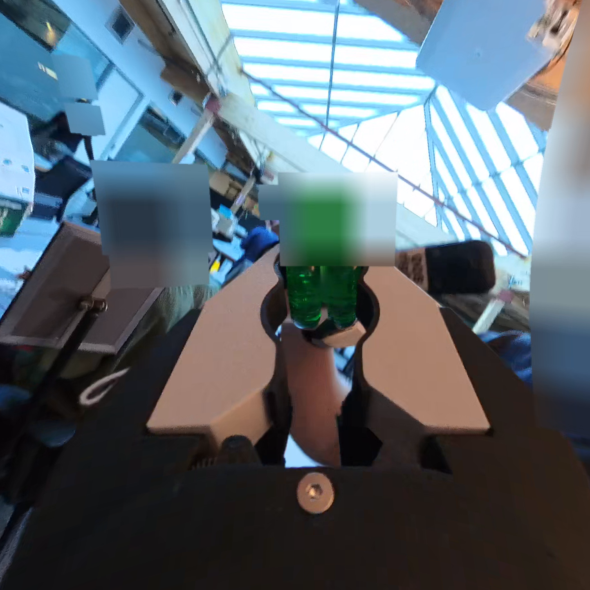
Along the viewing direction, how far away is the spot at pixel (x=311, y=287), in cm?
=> 11.6 cm
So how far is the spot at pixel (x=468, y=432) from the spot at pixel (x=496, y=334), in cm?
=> 40.6 cm
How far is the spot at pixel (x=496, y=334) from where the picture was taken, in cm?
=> 39.3 cm
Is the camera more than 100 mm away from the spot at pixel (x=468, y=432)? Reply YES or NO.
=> NO
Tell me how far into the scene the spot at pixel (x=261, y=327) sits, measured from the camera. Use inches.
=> 3.5 in
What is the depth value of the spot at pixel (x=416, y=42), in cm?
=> 187.3 cm
